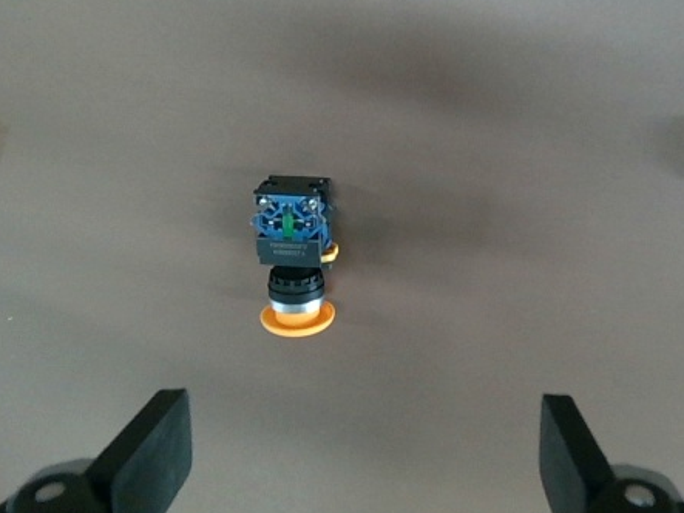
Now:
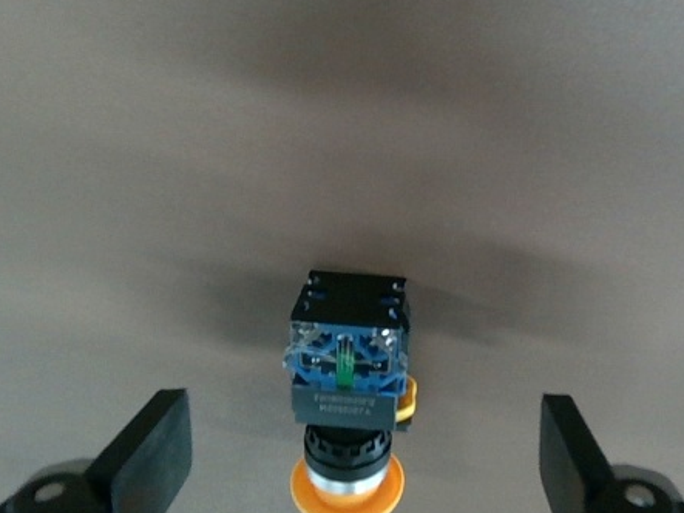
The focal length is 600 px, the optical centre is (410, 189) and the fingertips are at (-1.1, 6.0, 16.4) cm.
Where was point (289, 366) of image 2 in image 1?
[254, 225]
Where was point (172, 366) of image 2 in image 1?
[172, 253]
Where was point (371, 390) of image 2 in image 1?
[304, 238]
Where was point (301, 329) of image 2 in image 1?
[260, 201]
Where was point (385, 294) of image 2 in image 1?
[314, 184]
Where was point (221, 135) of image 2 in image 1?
[214, 90]
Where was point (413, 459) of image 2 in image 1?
[344, 308]
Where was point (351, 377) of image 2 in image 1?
[291, 230]
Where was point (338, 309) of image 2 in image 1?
[283, 189]
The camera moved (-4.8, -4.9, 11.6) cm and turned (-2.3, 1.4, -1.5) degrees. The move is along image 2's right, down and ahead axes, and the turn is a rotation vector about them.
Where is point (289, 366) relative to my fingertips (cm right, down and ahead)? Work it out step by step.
Match in image 1: (254, 225)
Lens distortion: small
Corrected for the turn = (254, 225) rotated by (2.3, -1.4, 1.5) degrees = (238, 197)
Disparity in y = 197 − 366 = -169 px
Pixels from centre = 197 − 189 = 8 px
Depth = (focal length × move down − pixels from centre × move ahead) ÷ disparity = (600 × (-4.9) − 8 × 11.6) ÷ (-169) = (-2940 − 92.8) ÷ (-169) = -3032.8 ÷ (-169) = 17.9 cm
Right of the camera = (x − centre x) × depth ÷ focal length = (289 − 410) × 17.9 ÷ 600 = -3.6 cm
Down from the camera = (y − centre y) × depth ÷ focal length = (366 − 189) × 17.9 ÷ 600 = 5.3 cm
From the fingertips = (right, down, depth) − fingertips = (-3.6, 5.3, 17.9) − (-1.1, 6.0, 16.4) = (-2.5, -0.7, 1.5) cm
Is that point where the fingertips would close? no
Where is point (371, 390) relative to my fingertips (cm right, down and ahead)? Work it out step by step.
Match in image 1: (304, 238)
Lens distortion: small
Corrected for the turn = (304, 238) rotated by (2.3, -1.4, 1.5) degrees = (288, 211)
Disparity in y = 211 − 390 = -179 px
Pixels from centre = 211 − 189 = 22 px
Depth = (focal length × move down − pixels from centre × move ahead) ÷ disparity = (600 × (-4.9) − 22 × 11.6) ÷ (-179) = (-2940 − 255.2) ÷ (-179) = -3195.2 ÷ (-179) = 17.9 cm
Right of the camera = (x − centre x) × depth ÷ focal length = (371 − 410) × 17.9 ÷ 600 = -1.2 cm
Down from the camera = (y − centre y) × depth ÷ focal length = (390 − 189) × 17.9 ÷ 600 = 6.0 cm
From the fingertips = (right, down, depth) − fingertips = (-1.2, 6.0, 17.9) − (-1.1, 6.0, 16.4) = (-0.1, 0.0, 1.5) cm
Is that point where the fingertips would close? no
